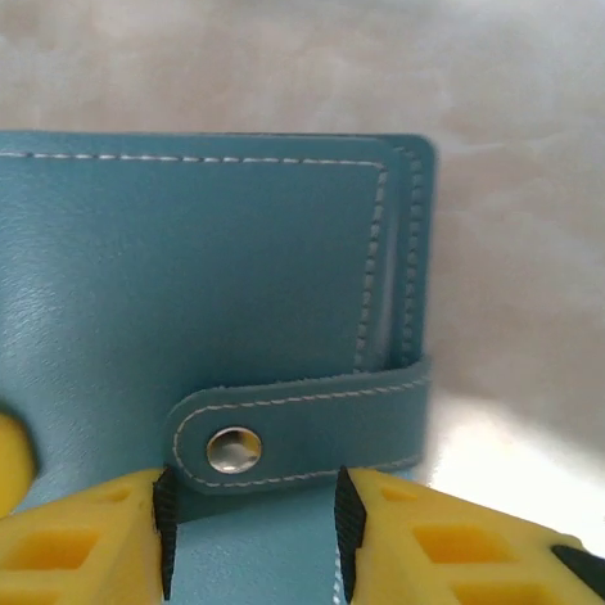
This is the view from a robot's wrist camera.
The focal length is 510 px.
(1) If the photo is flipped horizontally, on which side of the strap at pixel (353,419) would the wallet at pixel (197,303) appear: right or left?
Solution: right
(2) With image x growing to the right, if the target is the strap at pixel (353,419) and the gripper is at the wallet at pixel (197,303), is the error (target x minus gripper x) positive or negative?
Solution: positive
